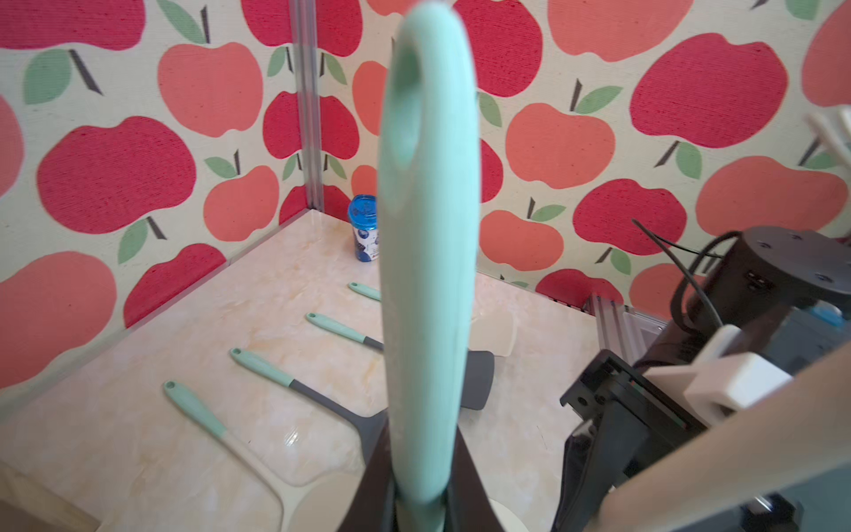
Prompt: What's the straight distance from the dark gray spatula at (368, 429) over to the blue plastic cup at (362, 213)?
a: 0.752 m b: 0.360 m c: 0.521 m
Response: b

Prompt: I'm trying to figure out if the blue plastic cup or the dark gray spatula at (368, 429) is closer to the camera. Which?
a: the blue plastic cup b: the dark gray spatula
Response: b

